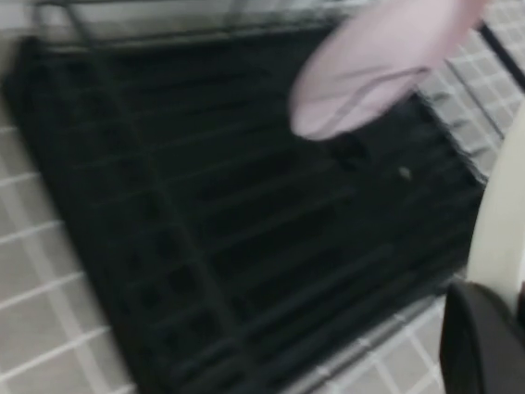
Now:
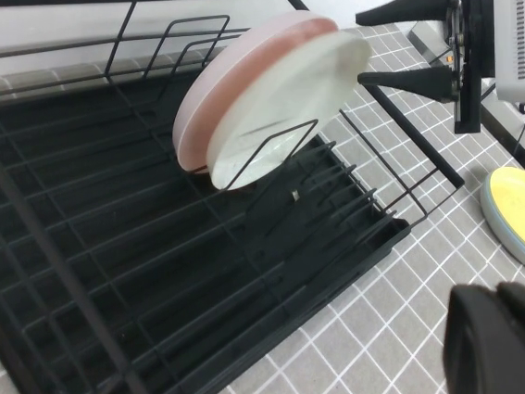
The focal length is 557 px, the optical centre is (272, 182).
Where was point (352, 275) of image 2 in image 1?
[461, 266]
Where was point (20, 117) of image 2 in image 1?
[141, 67]
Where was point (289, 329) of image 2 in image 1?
[391, 316]
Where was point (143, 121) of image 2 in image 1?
[258, 81]
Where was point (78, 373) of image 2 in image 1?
[183, 334]
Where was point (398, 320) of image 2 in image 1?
hidden
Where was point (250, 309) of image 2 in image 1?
[353, 289]
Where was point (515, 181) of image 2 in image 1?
out of view
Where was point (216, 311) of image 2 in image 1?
[318, 288]
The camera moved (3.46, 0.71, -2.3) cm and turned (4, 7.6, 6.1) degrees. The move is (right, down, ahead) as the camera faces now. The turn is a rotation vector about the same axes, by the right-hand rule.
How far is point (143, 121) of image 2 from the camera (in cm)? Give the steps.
Match in image 1: (258, 81)
Lens distortion: small
Corrected for the turn = (258, 81) rotated by (-4, -7.6, -6.1) degrees = (175, 126)
Shift in x = 175 - 143 = 32 px
Pixels from centre = 175 - 272 = -97 px
Depth = (focal length * move right - pixels from centre * move ahead) / shift = (557 * 3.46 - (-97) * (-2.3)) / 32 = (1927.22 - 223.1) / 32 = 1704.12 / 32 = 53.3 cm
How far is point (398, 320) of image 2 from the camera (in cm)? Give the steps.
Match in image 1: hidden, so can't triangulate
Depth: about 57.7 cm
